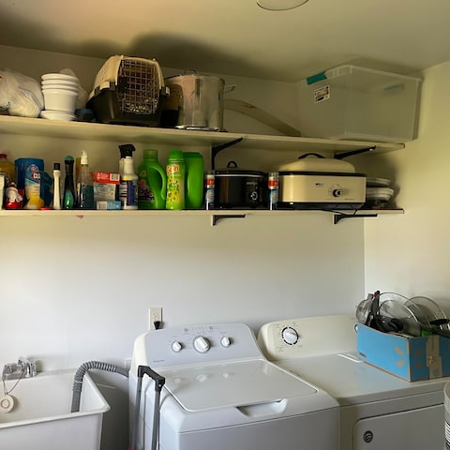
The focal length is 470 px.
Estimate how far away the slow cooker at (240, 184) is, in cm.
200.2
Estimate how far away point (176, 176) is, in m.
1.911
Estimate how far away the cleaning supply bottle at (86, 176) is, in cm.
180.3
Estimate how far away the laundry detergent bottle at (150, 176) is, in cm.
193.1
